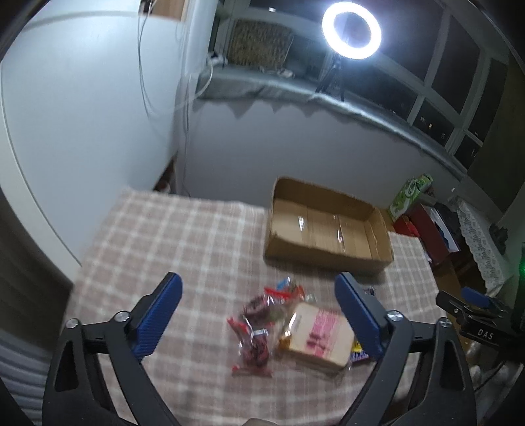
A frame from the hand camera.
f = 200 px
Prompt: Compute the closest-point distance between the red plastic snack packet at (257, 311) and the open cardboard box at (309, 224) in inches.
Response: 3.2 in

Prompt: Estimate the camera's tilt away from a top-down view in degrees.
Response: 46 deg

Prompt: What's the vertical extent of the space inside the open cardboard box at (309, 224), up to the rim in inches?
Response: 2.3 in

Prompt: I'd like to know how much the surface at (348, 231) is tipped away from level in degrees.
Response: 3 deg

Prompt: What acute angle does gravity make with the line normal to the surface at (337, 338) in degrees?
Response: 3 deg

